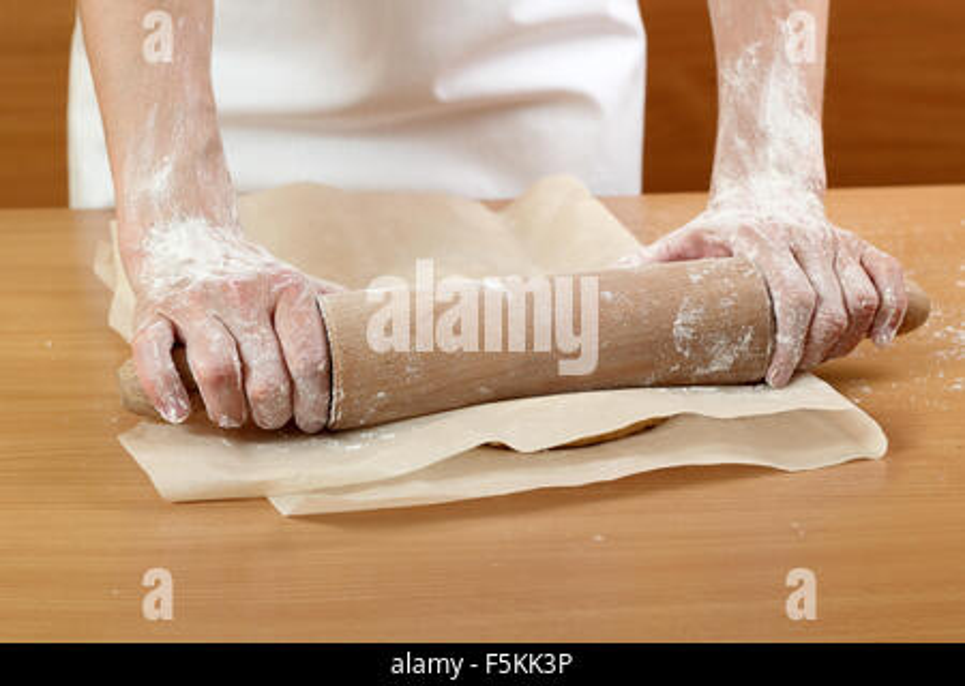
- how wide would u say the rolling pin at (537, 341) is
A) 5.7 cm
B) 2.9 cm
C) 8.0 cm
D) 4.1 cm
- A
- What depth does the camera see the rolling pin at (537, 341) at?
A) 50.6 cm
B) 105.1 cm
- B
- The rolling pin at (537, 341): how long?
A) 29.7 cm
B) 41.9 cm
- B
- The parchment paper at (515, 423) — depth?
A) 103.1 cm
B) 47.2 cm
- A
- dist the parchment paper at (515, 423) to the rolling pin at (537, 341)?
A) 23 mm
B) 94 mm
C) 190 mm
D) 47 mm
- D
